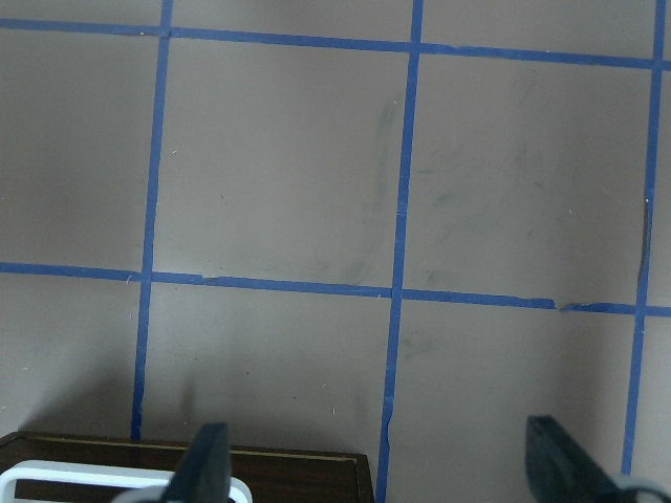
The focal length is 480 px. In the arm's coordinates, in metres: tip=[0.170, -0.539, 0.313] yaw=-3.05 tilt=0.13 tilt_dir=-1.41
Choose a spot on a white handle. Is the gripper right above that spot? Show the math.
White handle: pixel (28, 471)
Spot straight below the gripper: (355, 324)
Offset right in the image ≈ -0.216 m
Offset up in the image ≈ -0.074 m
Image right, in the arm's axes = (cos(yaw), sin(yaw)) = (cos(-3.05), sin(-3.05)) = (-0.996, -0.091)
Image up, in the arm's axes = (-sin(yaw), cos(yaw)) = (0.091, -0.996)
Move = offset right * image right + offset up * image up = -0.216 * (-0.996, -0.091) + (-0.074) * (0.091, -0.996) = (0.208, 0.093) m
Target = tip + move = (0.170, -0.539) + (0.208, 0.093) = (0.378, -0.446) m
Length of the move = sqrt(0.208^2 + 0.093^2) = 0.228 m
Lined up (within 0.02 m)? 0.228 >= 0.02, so no
